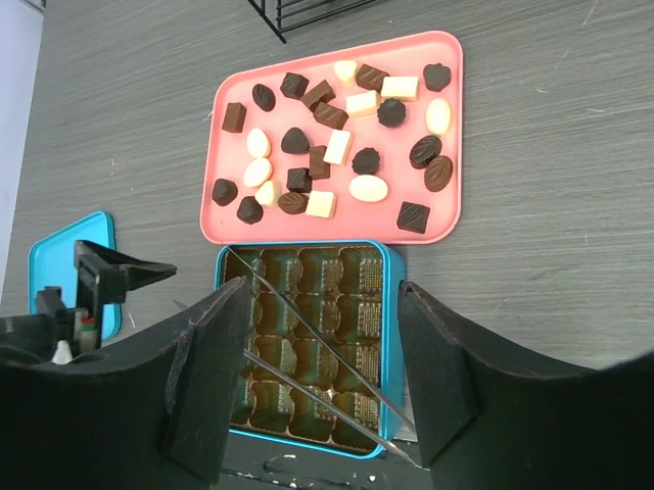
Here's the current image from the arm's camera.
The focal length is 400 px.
The spot at pixel <305, 41> is farther from the camera than the spot at pixel <326, 387> by 3.9 inches.
The distance from the camera to the spot at pixel <243, 54> comes out to 20.5 inches.
The z-distance from the camera to the spot at pixel <277, 17> is 19.5 inches.
The z-distance from the camera to the spot at pixel <345, 379> is 14.9 inches.
The spot at pixel <326, 387> and the spot at pixel <277, 17> sit about 17.3 inches from each other.
